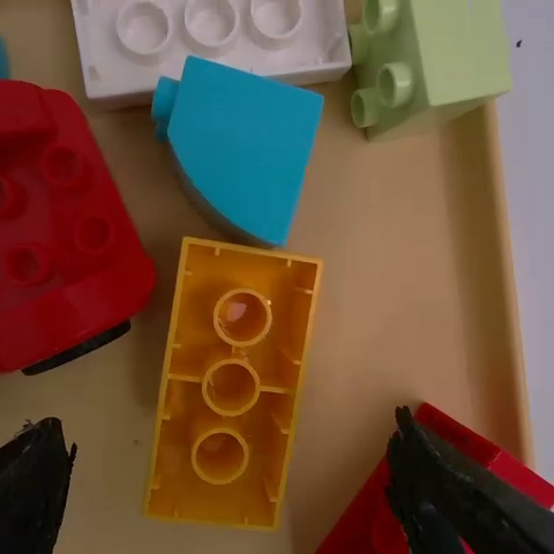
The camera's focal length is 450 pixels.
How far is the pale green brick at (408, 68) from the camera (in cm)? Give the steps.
True span: about 3.6 cm
Edge pixels: (354, 70), (508, 65)
Span in the image = sqrt((508 - 354)^2 + (70 - 65)^2) = 154 px
Distance = focal length * true span / span in the image = 450 * 3.6 / 154 = 10.5 cm
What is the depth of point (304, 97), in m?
0.093
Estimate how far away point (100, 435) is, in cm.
12.6
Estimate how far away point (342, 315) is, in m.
0.129
